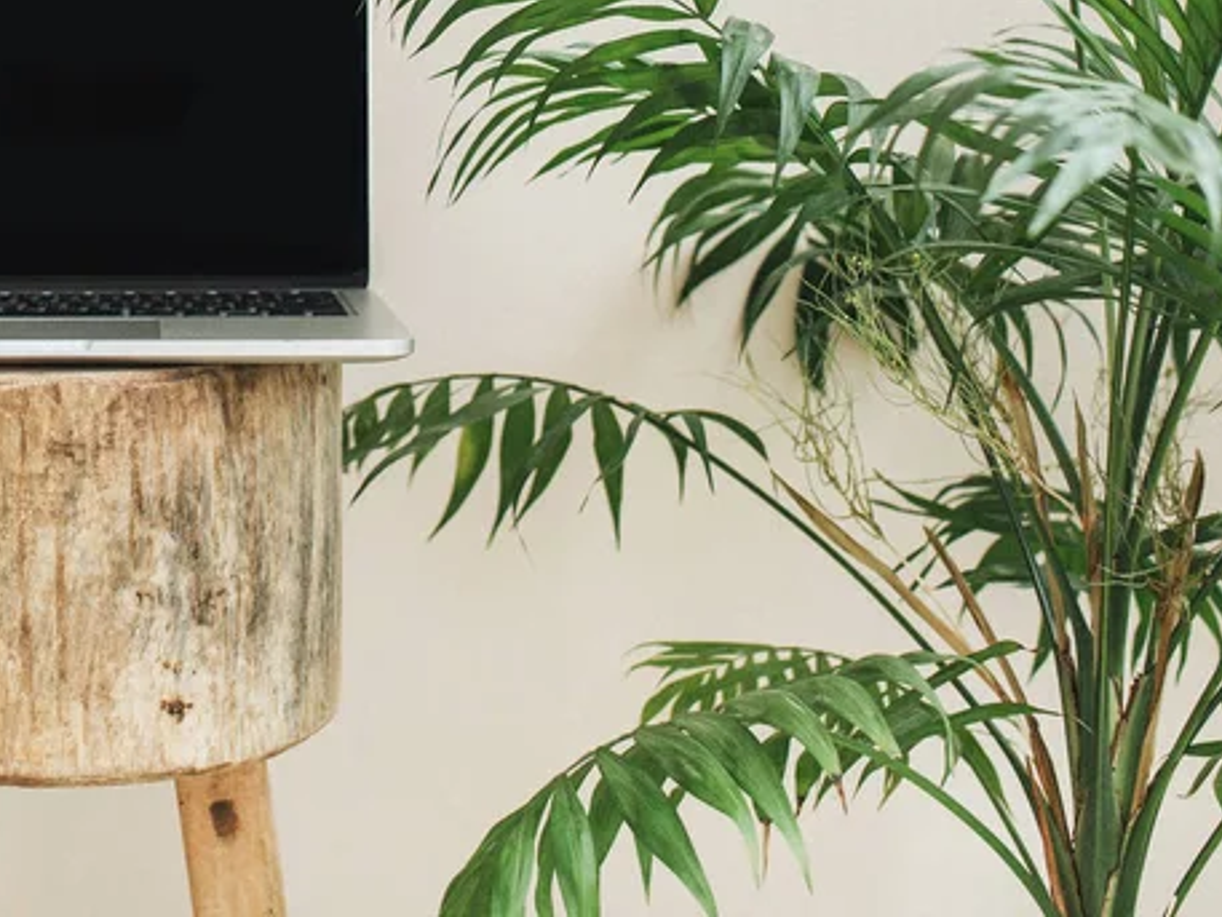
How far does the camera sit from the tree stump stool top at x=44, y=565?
1.26 metres.
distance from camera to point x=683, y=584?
1.65 metres.
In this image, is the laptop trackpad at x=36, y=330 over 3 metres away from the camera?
No.
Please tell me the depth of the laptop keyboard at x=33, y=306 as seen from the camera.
1.41 metres.
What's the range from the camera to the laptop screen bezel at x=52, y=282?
1.48 metres.
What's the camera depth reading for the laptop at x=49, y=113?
1.48 metres.
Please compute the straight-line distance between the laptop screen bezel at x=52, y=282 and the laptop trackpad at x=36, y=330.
0.17 metres.
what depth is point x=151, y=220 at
1.48 metres.
